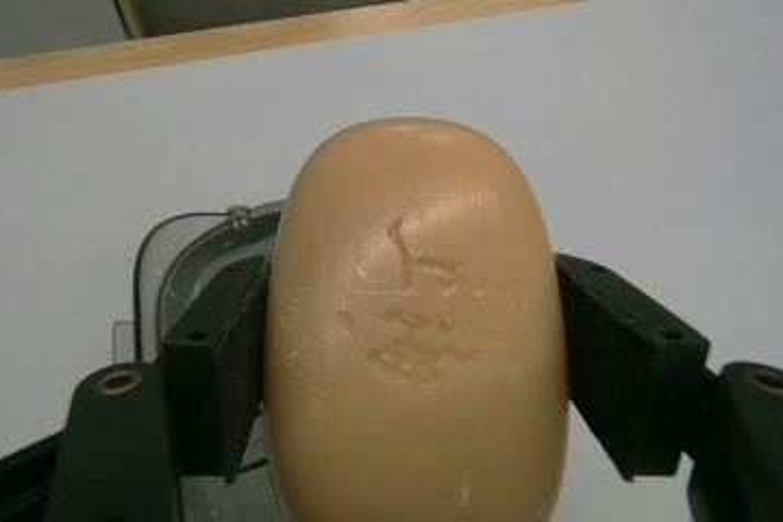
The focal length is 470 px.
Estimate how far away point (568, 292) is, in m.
0.087
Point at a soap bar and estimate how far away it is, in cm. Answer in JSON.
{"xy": [414, 362], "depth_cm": 7.4}
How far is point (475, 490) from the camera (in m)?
0.071
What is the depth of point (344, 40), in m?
0.357
